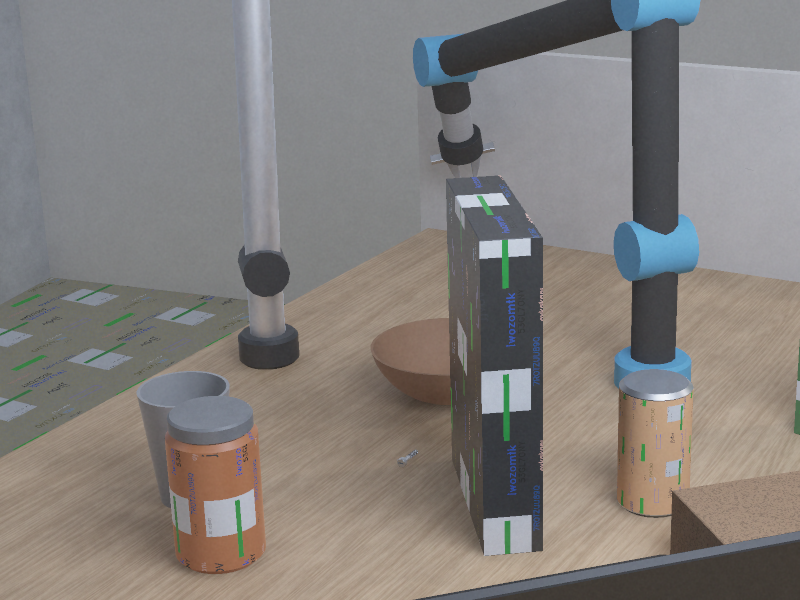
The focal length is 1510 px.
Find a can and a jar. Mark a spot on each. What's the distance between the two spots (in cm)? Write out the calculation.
Can: pixel (653, 440), depth ≈ 134.4 cm
Jar: pixel (215, 484), depth ≈ 126.9 cm
Difference in the image plane ≈ 38.1 cm
Depth difference = 134.4 - 126.9 = 7.5 cm
Total distance = √(difference in the image plane² + depth difference²) = √(38.1² + 7.5²) = 38.8 cm
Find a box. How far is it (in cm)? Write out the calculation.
Pixel: (496, 362)
Opposite edges: (493, 176), (501, 554)
Size in the image = √((501 - 493)² + (554 - 176)²) = 378 px
Actual size ≈ 34.1 cm
Distance from the camera = focal length × actual size / size in the image = 1510 × 34.1 / 378 = 136.2 cm
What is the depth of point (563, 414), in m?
1.593
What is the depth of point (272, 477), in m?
1.476
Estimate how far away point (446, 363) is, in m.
1.706
